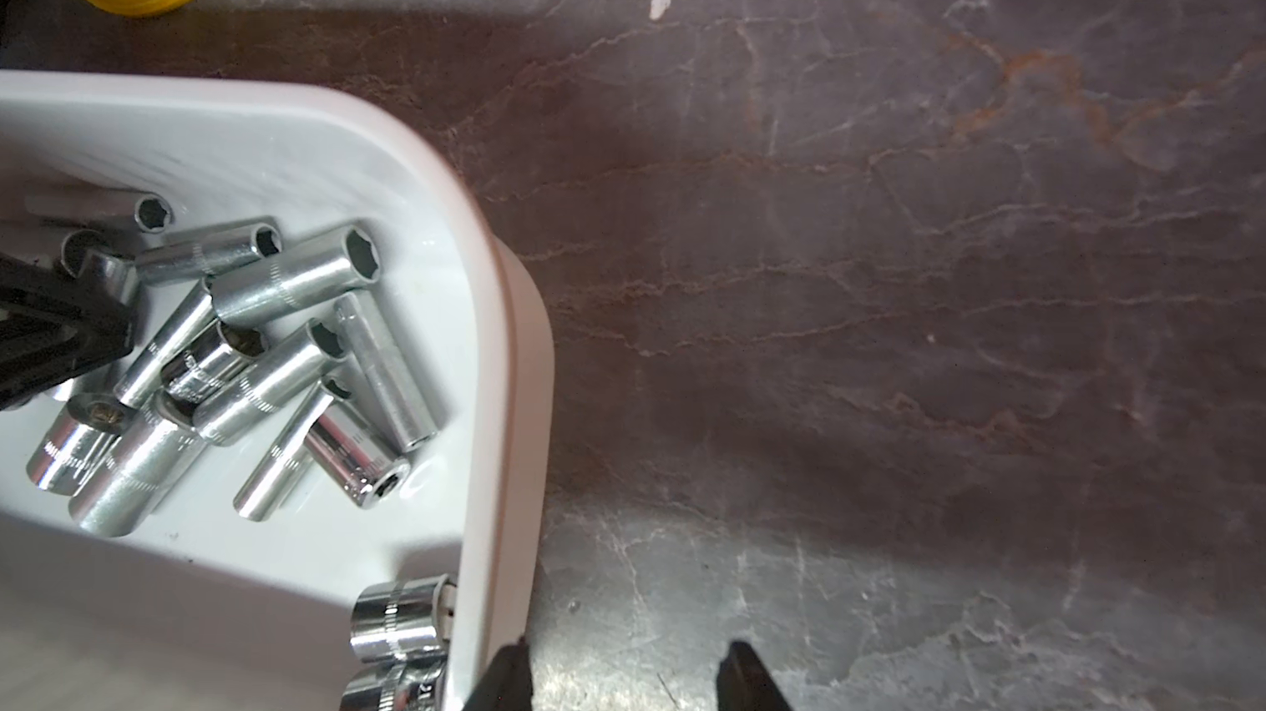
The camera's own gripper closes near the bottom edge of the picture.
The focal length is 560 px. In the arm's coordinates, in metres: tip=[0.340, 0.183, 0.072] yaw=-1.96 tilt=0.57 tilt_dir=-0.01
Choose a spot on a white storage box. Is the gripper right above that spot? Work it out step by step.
White storage box: at (83, 694)
Where the gripper would land: (670, 575)
Gap right in the picture ~ -0.175 m
Gap up in the picture ~ -0.040 m
Picture right, in the arm's axes = (cos(yaw), sin(yaw)) = (cos(-1.96), sin(-1.96)) = (-0.379, -0.925)
Picture up, in the arm's axes = (-sin(yaw), cos(yaw)) = (0.925, -0.379)
Move = gap right * picture right + gap up * picture up = -0.175 * (-0.379, -0.925) + (-0.040) * (0.925, -0.379) = (0.029, 0.177) m
Goal = tip + move = (0.340, 0.183) + (0.029, 0.177) = (0.369, 0.360) m
Length of the move = sqrt(0.029**2 + 0.177**2) = 0.179 m
Lined up (within 0.02 m)? 0.179 >= 0.02, so no
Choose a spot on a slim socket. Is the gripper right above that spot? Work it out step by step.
Slim socket: at (322, 267)
Where the gripper would land: (670, 575)
Gap right in the picture ~ -0.101 m
Gap up in the picture ~ 0.080 m
Picture right, in the arm's axes = (cos(yaw), sin(yaw)) = (cos(-1.96), sin(-1.96)) = (-0.379, -0.925)
Picture up, in the arm's axes = (-sin(yaw), cos(yaw)) = (0.925, -0.379)
Move = gap right * picture right + gap up * picture up = -0.101 * (-0.379, -0.925) + 0.080 * (0.925, -0.379) = (0.112, 0.063) m
Goal = tip + move = (0.340, 0.183) + (0.112, 0.063) = (0.452, 0.246) m
Length of the move = sqrt(0.112**2 + 0.063**2) = 0.129 m
Lined up (within 0.02 m)? 0.129 >= 0.02, so no
